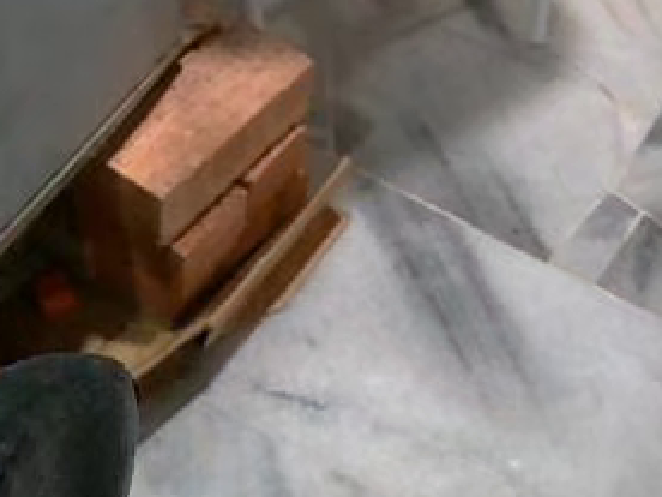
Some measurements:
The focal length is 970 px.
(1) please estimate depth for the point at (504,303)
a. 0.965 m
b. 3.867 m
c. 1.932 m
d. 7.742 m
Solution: a. 0.965 m
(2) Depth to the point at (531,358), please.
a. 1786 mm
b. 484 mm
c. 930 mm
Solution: c. 930 mm
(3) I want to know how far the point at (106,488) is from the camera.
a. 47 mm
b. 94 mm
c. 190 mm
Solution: b. 94 mm
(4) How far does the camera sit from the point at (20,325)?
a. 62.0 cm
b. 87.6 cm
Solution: b. 87.6 cm
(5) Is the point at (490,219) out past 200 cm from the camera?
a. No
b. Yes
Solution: a. No
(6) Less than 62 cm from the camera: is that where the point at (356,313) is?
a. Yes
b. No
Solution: b. No
